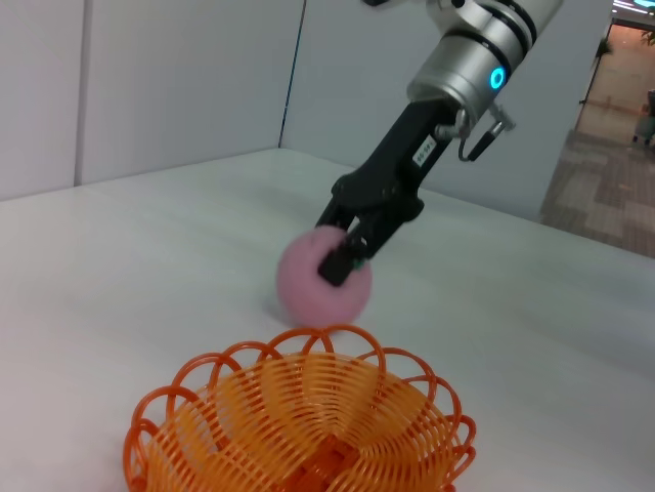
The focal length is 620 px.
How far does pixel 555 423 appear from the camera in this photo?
0.404 metres

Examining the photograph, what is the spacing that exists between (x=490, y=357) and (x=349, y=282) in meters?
0.131

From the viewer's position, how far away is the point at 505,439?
378mm

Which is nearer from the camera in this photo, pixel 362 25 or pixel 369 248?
pixel 369 248

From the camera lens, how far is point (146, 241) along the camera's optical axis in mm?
543

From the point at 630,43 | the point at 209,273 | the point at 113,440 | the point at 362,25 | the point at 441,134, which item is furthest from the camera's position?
the point at 630,43

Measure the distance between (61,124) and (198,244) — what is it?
0.556 feet

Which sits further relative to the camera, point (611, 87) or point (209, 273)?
point (611, 87)

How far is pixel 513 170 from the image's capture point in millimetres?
876

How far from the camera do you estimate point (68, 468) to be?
0.291m

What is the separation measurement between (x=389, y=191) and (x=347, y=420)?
15.0 centimetres

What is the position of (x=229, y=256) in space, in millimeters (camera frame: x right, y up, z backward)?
(-80, -7, -547)

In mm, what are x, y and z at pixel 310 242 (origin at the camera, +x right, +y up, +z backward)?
(-7, 4, -421)

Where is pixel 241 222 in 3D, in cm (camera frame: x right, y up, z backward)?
(-8.1, 2.6, -63.1)

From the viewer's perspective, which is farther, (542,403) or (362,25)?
(362,25)

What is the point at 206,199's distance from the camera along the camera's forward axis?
2.226 feet

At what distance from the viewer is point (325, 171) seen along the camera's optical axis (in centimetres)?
89.7

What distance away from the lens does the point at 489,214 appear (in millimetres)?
852

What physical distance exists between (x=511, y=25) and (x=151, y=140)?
42.6 centimetres

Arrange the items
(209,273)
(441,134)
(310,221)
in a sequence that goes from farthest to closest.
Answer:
1. (310,221)
2. (209,273)
3. (441,134)

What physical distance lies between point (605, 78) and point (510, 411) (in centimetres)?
348.4

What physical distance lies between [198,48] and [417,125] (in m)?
0.407

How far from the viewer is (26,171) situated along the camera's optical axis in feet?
1.829
